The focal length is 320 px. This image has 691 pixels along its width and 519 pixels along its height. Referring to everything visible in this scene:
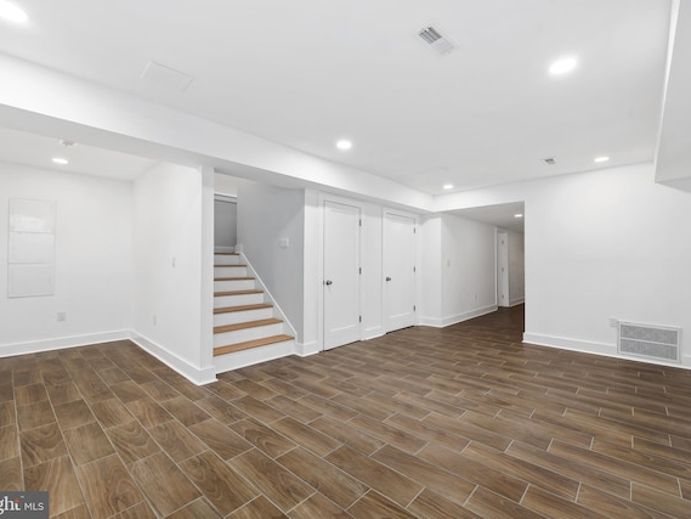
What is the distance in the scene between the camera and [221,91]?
8.39 ft

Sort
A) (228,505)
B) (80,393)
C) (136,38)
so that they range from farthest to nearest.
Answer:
(80,393) > (136,38) > (228,505)

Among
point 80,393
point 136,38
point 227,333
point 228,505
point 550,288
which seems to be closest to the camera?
point 228,505

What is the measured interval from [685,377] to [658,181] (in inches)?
89.2

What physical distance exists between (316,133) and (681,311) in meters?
4.71

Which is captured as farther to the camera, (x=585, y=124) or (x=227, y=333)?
(x=227, y=333)

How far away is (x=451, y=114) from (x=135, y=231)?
4.86 meters

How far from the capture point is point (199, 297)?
10.9 ft

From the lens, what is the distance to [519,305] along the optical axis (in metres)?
8.76

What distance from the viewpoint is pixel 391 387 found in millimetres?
3193

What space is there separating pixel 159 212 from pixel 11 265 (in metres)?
2.05

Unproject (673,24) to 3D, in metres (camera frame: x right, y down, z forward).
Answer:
(1.59, -1.13, 1.53)

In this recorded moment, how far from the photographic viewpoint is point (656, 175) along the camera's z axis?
3.64 meters

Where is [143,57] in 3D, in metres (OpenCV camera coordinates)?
(-1.31, -1.31, 2.14)

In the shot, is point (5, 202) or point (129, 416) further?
point (5, 202)

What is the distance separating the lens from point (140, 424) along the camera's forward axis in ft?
8.15

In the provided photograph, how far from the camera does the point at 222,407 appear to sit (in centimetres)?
276

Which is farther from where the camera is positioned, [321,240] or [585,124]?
[321,240]

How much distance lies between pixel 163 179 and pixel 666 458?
212 inches

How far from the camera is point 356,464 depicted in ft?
6.44

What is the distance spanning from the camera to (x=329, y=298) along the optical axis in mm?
4589

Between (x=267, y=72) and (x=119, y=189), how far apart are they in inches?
164

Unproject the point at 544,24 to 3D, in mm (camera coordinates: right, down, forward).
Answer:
(1105, -1299, 1767)
